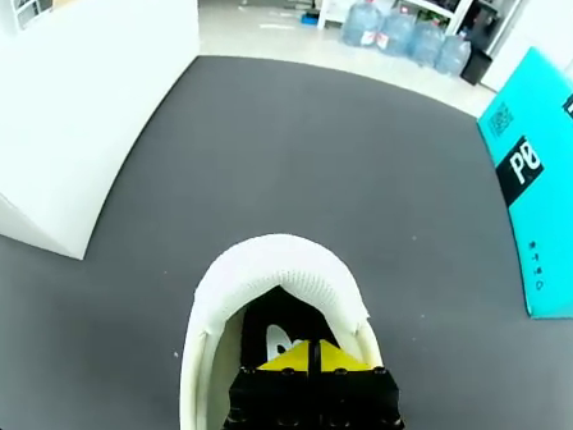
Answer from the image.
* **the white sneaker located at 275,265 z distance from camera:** 9.1 cm
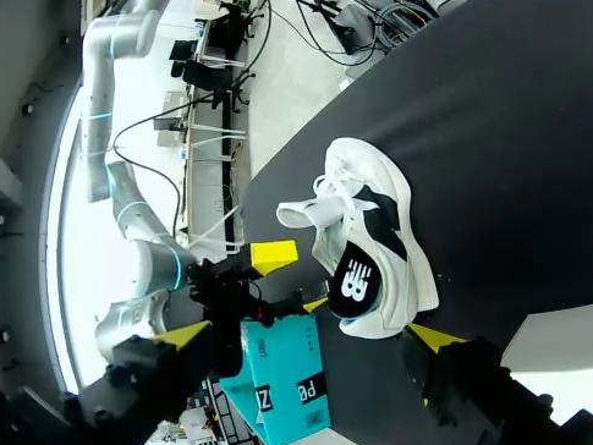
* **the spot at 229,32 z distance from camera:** 348.8 cm
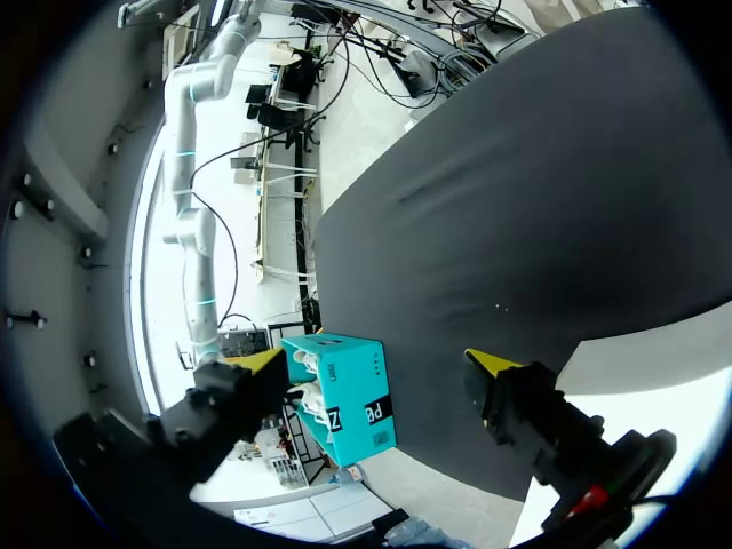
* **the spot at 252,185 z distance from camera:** 319.3 cm
